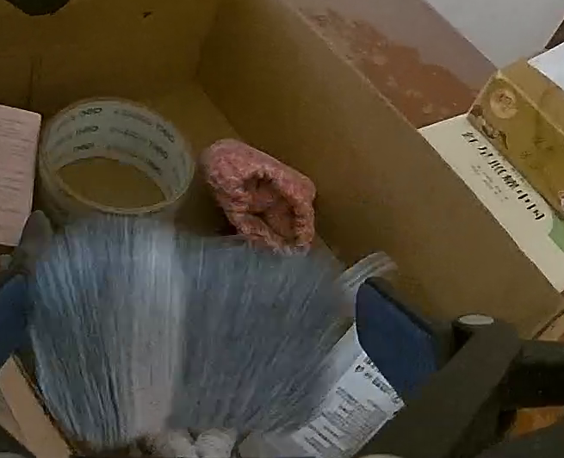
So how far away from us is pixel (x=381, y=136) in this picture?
It's roughly 13.2 inches from the lens.

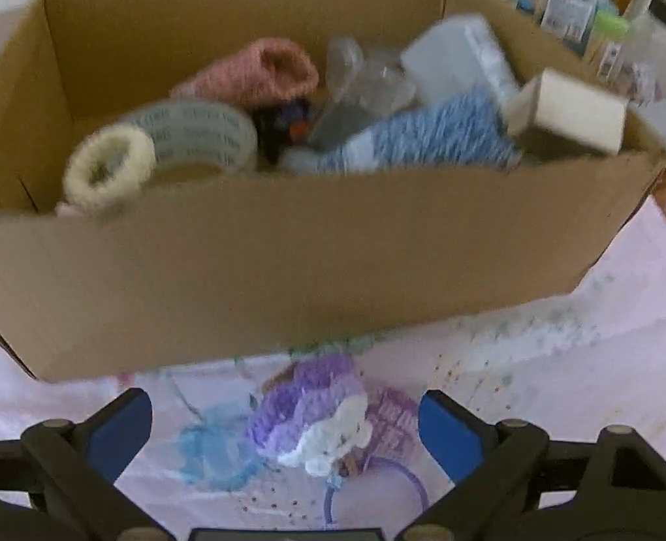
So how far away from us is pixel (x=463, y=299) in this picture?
It's roughly 8.7 inches from the lens.

